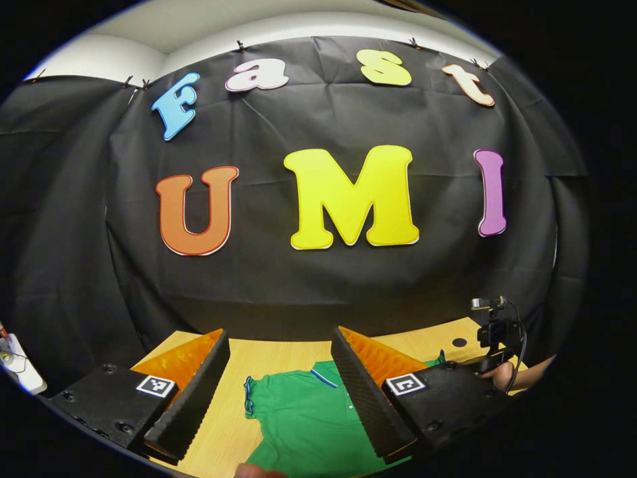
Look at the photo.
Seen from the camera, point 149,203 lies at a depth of 54.8 centimetres.
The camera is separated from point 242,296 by 54.7 centimetres.
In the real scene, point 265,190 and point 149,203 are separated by 42.0 centimetres, point to point.
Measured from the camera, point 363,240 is 53.8 centimetres away.
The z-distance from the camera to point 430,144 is 51.9 centimetres.
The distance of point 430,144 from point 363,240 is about 38.9 centimetres.
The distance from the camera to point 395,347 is 51.4 centimetres.
